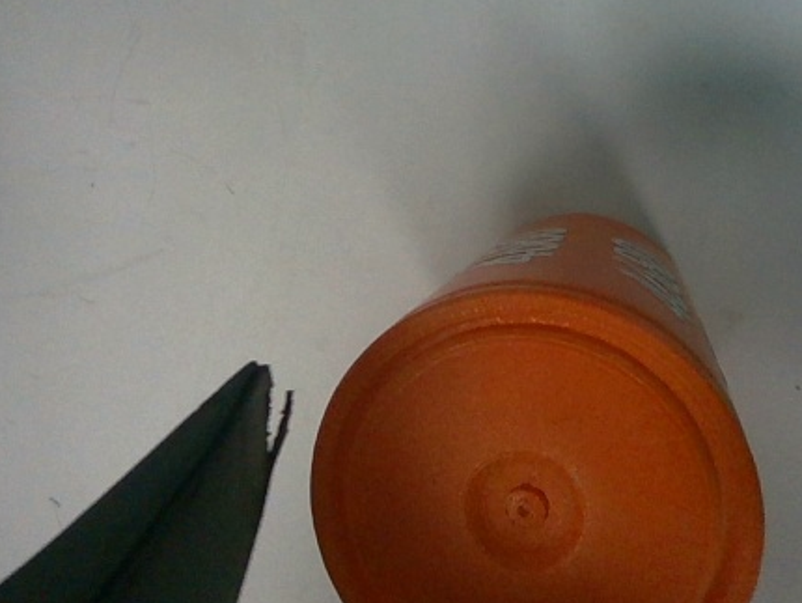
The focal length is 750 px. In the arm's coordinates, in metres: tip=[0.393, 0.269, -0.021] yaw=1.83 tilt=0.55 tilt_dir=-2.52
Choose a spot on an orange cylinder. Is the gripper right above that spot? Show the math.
Orange cylinder: at (536, 473)
Where the gripper would land: (518, 369)
Gap right in the picture ≈ 0.005 m
Gap up in the picture ≈ -0.004 m
Picture right, in the arm's axes = (cos(yaw), sin(yaw)) = (cos(1.83), sin(1.83)) = (-0.256, 0.967)
Picture up, in the arm's axes = (-sin(yaw), cos(yaw)) = (-0.967, -0.256)
Move = gap right × picture right + gap up × picture up = 0.005 × (-0.256, 0.967) + (-0.004) × (-0.967, -0.256) = (0.003, 0.006) m
Target = tip + move = (0.393, 0.269) + (0.003, 0.006) = (0.396, 0.275) m
Distance to move = √(0.003² + 0.006²) = 0.007 m
Lined up (within 0.02 m)? 0.007 < 0.02, so yes
